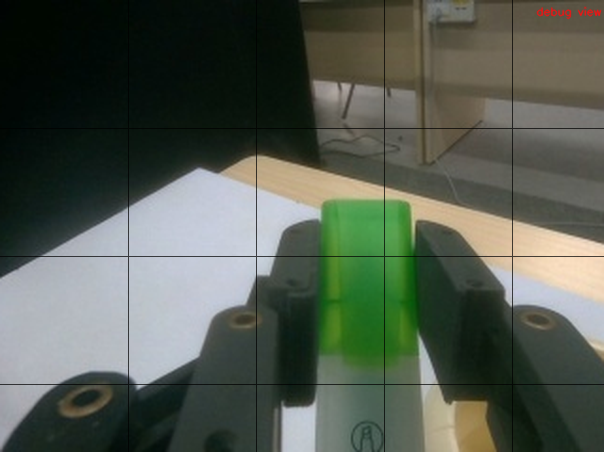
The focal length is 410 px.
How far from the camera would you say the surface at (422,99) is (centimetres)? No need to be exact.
161 cm

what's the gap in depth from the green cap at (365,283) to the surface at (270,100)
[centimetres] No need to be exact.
129 cm

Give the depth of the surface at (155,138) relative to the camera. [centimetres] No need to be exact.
110 cm

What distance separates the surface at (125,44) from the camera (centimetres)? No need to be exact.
98 cm

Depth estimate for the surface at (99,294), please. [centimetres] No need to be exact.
40 cm

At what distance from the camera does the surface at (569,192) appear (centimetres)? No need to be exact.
144 cm

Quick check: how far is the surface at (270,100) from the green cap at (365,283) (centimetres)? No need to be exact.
137 cm

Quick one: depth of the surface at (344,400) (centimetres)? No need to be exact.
9 cm

